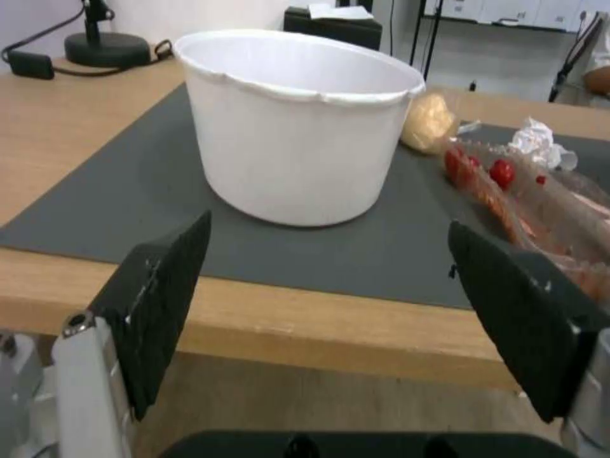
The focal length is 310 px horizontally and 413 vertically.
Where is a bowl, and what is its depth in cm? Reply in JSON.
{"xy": [295, 134], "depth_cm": 21.9}
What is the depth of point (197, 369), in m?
1.074
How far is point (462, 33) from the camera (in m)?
2.691
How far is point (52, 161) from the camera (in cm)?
30.1
